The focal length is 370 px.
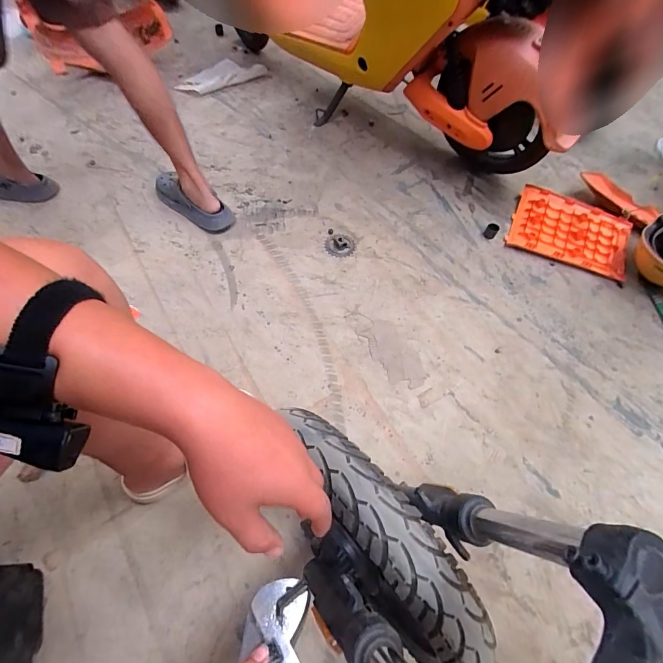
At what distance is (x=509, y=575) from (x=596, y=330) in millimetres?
626

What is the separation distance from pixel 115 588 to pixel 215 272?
67.3 cm

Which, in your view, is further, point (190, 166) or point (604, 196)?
point (604, 196)

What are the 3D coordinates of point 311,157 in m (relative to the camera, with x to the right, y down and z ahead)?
(-0.067, -0.576, 1.211)

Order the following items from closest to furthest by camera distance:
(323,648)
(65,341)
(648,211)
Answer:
(65,341) → (323,648) → (648,211)

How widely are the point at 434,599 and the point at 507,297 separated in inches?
32.46

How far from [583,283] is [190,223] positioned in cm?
109.5

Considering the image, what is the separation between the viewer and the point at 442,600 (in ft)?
1.037

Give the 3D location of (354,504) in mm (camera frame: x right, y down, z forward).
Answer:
(22, 161, 342)

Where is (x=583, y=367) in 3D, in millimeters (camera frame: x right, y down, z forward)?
(596, 86, 872)

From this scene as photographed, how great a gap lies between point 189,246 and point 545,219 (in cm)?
103.7

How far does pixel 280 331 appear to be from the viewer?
0.873 metres

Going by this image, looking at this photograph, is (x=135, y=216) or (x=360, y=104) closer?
(x=135, y=216)

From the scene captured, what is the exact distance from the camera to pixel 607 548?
0.704 ft

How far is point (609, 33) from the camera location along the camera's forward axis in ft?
2.552

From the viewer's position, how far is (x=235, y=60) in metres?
1.444

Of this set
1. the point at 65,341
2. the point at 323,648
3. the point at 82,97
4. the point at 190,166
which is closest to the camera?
the point at 65,341

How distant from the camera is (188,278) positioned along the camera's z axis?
930 mm

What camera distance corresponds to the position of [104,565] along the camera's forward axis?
612 mm

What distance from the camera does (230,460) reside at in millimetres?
238

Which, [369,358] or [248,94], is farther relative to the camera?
[248,94]

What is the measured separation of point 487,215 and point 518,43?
1.374 ft

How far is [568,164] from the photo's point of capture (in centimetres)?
129.3
